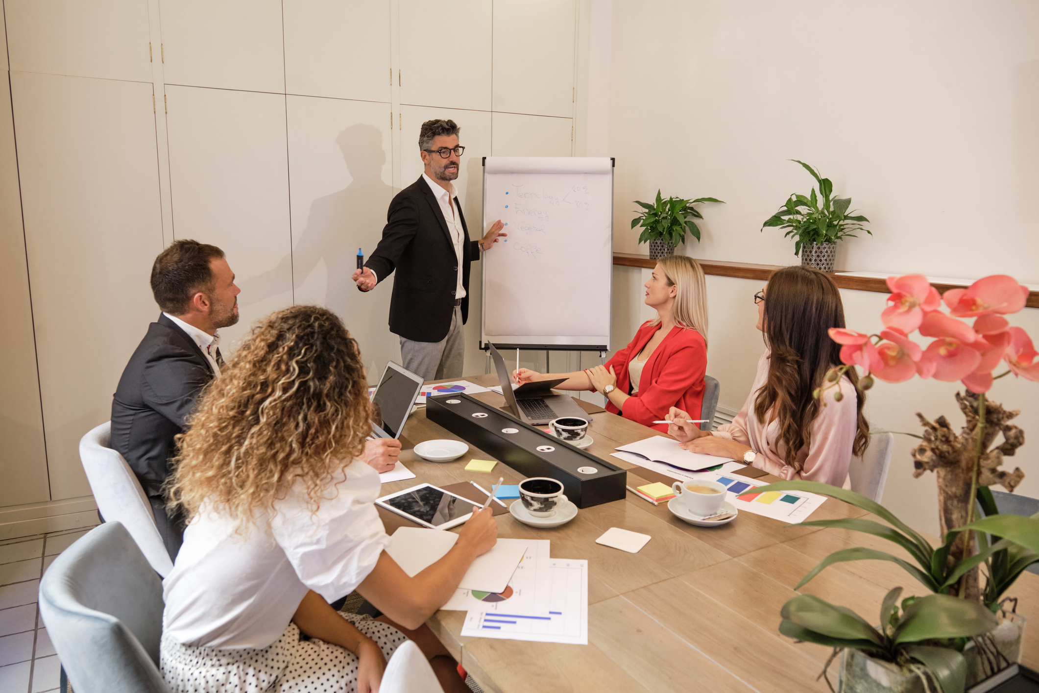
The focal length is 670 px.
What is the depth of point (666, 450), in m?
1.89
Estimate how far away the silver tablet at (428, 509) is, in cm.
153.9
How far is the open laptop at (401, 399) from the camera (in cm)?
210.4
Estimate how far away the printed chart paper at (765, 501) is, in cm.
155.8
